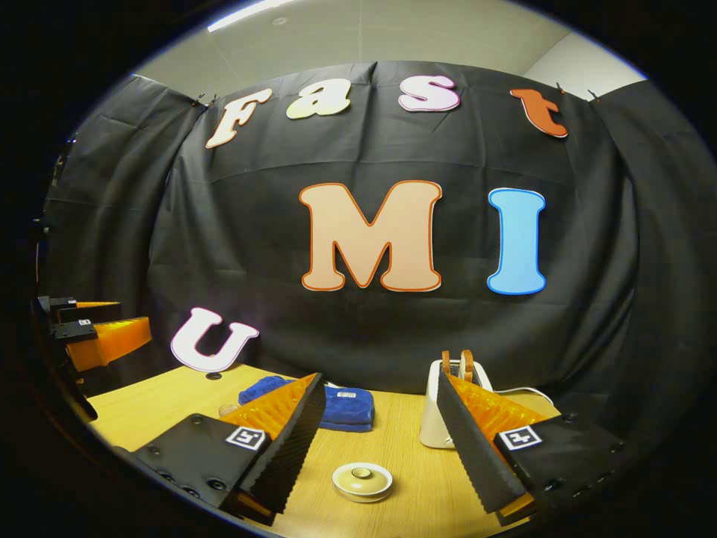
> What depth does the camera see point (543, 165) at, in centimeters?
49.9 centimeters
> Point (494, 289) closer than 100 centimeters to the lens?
yes
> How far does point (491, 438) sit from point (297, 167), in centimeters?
77.8 centimeters
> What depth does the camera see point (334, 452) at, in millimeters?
339 millimeters
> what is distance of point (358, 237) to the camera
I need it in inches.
24.8 inches
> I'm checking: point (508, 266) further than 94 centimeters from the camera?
no
